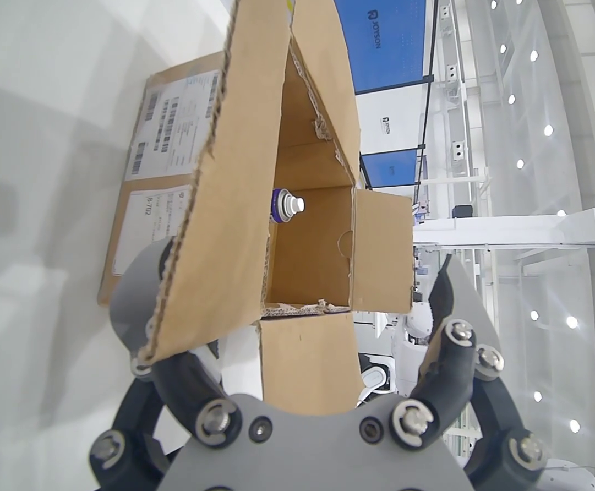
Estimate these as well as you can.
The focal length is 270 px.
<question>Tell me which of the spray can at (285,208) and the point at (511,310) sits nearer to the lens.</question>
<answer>the spray can at (285,208)</answer>
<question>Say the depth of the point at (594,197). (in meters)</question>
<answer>3.657 m, roughly.</answer>
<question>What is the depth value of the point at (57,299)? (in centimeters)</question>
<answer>Its depth is about 20.9 cm.</answer>
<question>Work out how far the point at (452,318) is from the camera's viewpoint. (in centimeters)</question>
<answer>The camera is 8.2 cm from the point at (452,318).</answer>
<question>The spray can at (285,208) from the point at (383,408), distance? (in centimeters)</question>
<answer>Looks like 30.4 cm.</answer>
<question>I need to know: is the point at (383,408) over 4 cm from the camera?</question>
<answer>yes</answer>
